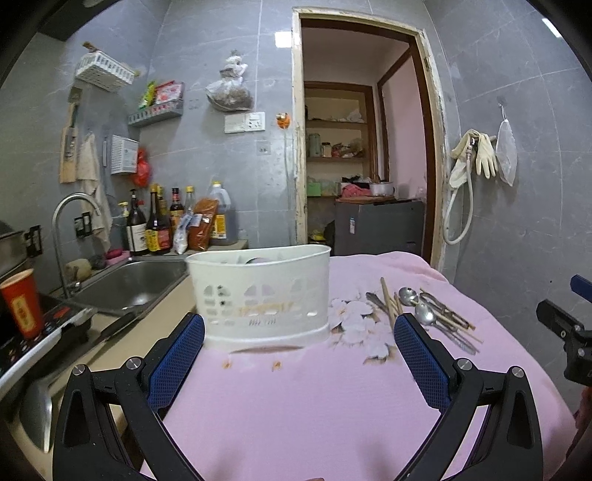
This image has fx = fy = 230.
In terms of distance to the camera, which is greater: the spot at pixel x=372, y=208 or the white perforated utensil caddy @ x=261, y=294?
spot at pixel x=372, y=208
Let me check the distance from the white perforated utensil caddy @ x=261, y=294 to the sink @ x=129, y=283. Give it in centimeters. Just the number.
67.0
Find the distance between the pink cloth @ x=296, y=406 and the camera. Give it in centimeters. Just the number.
19.0
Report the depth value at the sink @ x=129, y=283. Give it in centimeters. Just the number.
63.9
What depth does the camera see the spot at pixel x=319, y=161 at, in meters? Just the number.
2.134
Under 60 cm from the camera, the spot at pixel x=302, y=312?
yes
